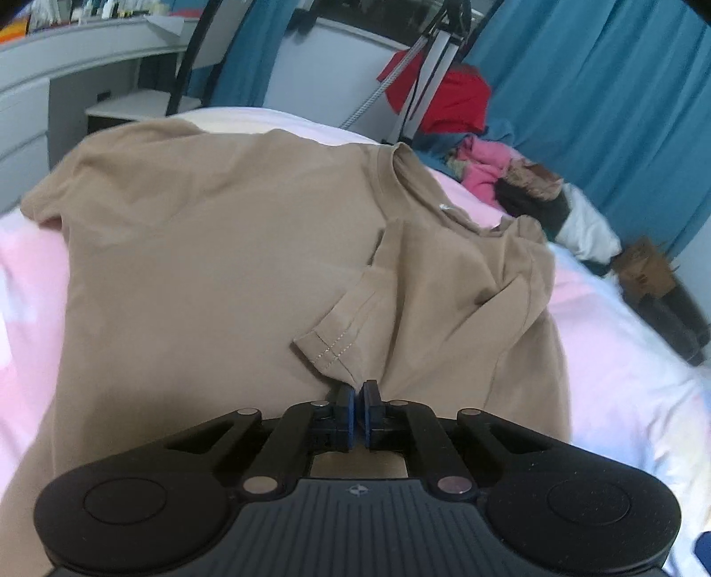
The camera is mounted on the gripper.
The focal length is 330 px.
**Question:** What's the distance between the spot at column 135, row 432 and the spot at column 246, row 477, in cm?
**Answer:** 9

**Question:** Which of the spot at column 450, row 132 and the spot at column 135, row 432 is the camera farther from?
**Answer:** spot at column 450, row 132

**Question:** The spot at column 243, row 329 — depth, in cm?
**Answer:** 16

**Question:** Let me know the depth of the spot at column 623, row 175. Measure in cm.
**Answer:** 117

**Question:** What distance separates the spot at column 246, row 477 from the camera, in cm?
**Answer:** 6

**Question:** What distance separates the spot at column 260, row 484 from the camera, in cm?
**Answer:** 6

